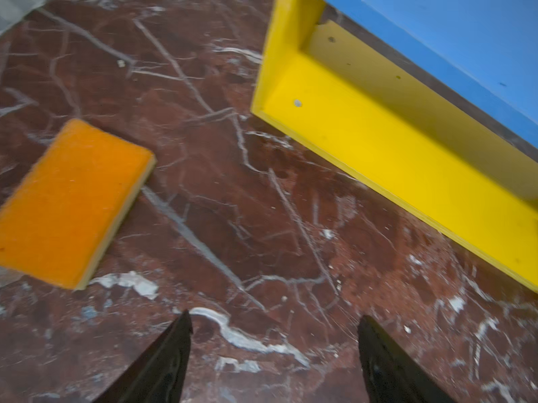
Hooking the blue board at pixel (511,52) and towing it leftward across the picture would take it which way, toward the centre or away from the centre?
toward the centre
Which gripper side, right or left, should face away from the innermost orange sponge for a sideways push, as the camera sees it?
right
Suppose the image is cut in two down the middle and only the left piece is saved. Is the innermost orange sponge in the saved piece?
yes
